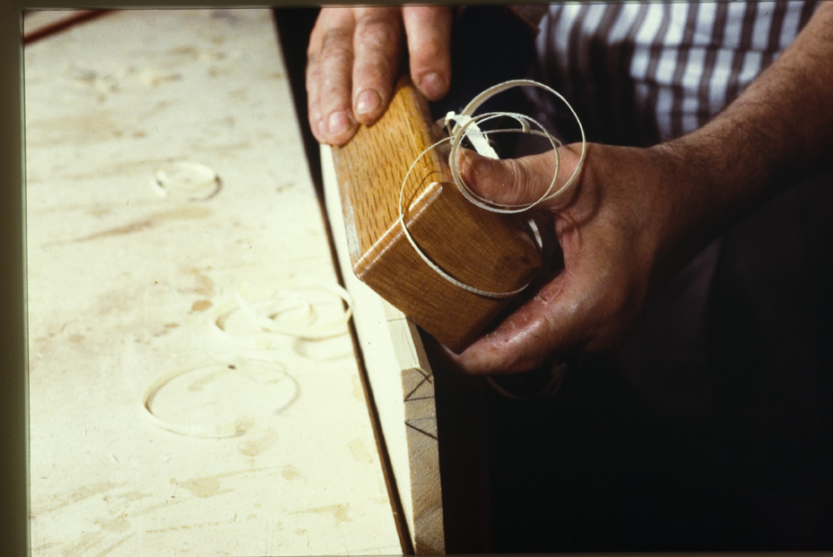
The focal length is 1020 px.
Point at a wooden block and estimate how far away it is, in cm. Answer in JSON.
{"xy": [427, 224], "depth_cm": 46.4}
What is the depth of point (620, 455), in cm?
60.7
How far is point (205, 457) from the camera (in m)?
0.52
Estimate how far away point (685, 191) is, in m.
0.56
